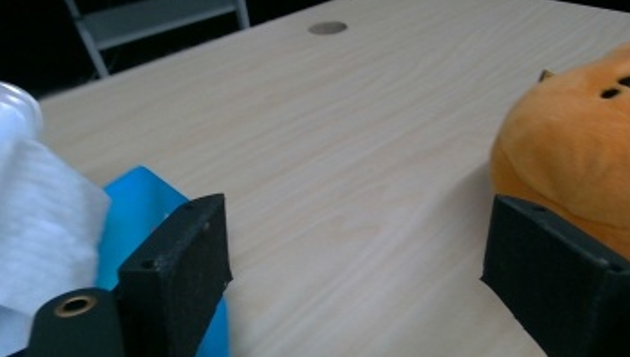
Say the depth of the plush at pixel <625, 146>.
A: 0.38m B: 0.14m C: 0.61m D: 0.23m
B
Guess how far the point at <318, 180> is from the lens.
A: 0.27m B: 0.15m
A
What's the distance from my viewpoint to the point at <320, 201>?
A: 0.25m B: 0.13m
A
